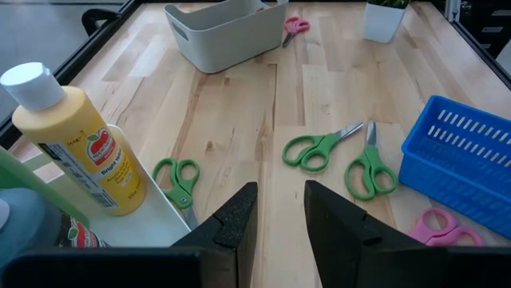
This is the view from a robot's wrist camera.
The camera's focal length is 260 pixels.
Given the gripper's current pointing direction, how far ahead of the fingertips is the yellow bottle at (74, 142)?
83 mm
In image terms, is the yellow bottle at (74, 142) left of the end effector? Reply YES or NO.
YES
